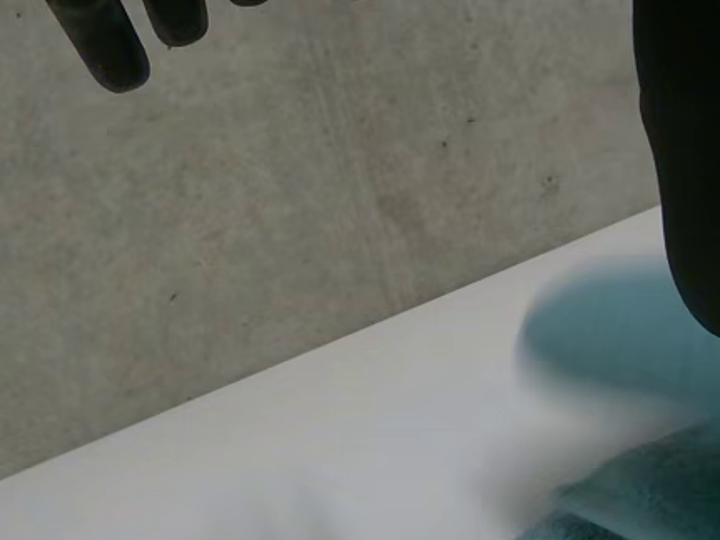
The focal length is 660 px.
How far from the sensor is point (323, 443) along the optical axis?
494 millimetres

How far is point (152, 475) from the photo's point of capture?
523 millimetres

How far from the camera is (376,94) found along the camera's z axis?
65.3cm

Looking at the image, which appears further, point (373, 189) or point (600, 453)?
point (373, 189)

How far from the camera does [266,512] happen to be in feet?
1.42

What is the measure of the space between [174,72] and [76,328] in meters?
0.25

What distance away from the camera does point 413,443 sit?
460mm

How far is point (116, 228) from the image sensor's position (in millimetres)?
596

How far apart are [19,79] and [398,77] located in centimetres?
34.6

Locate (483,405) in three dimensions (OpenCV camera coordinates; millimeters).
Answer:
(90, 98, 481)

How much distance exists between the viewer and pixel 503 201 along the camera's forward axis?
0.72 metres

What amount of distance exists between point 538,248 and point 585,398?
1.024ft

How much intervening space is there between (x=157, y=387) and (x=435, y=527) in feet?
1.14

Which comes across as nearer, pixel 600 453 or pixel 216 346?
pixel 600 453

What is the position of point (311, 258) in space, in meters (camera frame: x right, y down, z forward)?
(-0.048, -0.012, 0.658)

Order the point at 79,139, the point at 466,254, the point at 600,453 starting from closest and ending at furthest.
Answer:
the point at 600,453
the point at 79,139
the point at 466,254

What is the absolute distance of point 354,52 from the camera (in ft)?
2.10
